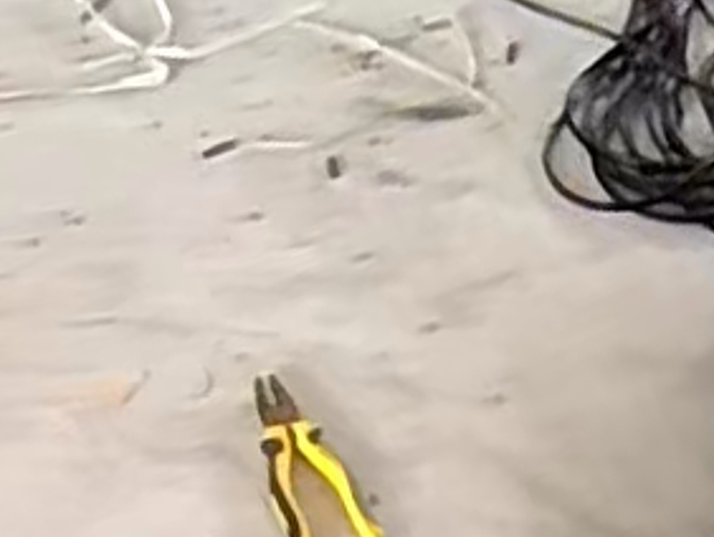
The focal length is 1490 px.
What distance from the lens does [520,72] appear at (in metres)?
1.679

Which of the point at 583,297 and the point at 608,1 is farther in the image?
the point at 608,1

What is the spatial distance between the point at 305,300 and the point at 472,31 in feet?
1.538

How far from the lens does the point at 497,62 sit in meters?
1.679

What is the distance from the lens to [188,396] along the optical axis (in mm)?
1276

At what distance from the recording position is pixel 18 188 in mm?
1412

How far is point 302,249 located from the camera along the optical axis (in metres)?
1.428

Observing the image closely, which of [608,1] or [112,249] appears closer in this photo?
[112,249]

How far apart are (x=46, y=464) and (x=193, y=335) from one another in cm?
19.8

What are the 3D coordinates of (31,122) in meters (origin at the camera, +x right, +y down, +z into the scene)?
(-0.329, -0.147, 1.480)

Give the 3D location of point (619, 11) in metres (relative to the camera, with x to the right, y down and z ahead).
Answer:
(0.305, -0.301, 1.754)

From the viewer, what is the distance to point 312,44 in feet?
5.376

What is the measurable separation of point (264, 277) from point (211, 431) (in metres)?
0.194

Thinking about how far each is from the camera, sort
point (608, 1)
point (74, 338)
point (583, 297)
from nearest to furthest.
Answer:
point (74, 338), point (583, 297), point (608, 1)

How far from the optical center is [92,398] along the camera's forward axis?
1.251 m

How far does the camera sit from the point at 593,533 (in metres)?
1.225

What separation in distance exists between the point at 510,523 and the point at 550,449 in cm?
9.5

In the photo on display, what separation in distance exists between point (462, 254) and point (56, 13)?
51.8 centimetres

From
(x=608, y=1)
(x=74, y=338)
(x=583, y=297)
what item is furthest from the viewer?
(x=608, y=1)

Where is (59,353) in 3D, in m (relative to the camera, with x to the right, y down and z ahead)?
(-0.258, 0.074, 1.281)

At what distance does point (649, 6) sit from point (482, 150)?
33.3 centimetres

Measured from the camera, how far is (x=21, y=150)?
1457 mm

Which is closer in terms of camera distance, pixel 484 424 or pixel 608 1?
pixel 484 424
